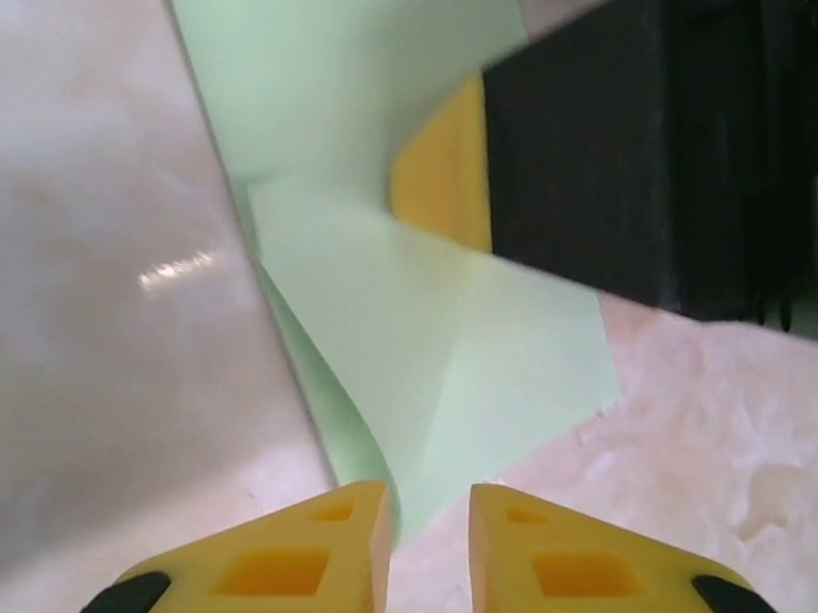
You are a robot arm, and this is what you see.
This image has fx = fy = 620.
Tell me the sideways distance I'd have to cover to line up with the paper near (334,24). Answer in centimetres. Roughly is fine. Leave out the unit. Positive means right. -2
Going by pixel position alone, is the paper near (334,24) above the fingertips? yes
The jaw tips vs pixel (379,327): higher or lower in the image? lower
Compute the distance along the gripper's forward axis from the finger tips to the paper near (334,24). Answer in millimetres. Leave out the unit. 87
